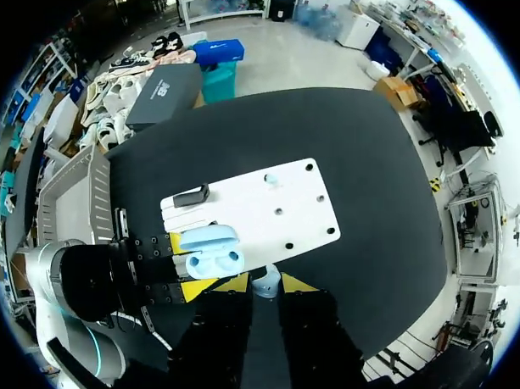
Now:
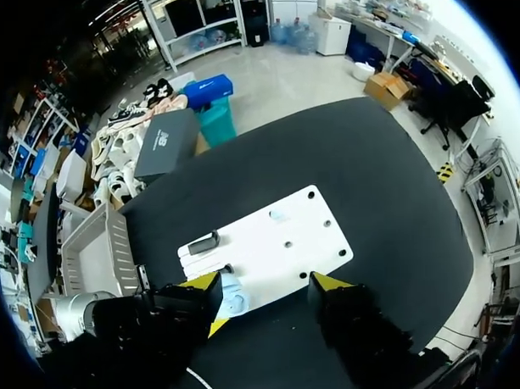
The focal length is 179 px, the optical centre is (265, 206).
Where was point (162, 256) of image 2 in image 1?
[143, 206]
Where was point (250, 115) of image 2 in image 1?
[254, 84]
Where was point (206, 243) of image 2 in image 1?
[193, 197]
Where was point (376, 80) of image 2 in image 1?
[387, 83]
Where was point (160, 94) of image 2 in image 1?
[169, 47]
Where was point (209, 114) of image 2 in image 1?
[214, 75]
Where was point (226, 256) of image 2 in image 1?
[213, 213]
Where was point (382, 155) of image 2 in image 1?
[383, 149]
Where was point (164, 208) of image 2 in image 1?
[154, 156]
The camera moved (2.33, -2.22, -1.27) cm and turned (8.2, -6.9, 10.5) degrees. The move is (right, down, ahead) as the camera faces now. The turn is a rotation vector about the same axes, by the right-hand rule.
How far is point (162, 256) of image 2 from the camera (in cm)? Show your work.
Same point in image 1: (143, 206)
Lens distortion: too large to triangulate
Depth ≈ 32.4 cm
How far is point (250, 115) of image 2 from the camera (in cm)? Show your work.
Same point in image 1: (254, 84)
Lens distortion: too large to triangulate
Depth ≈ 141.3 cm
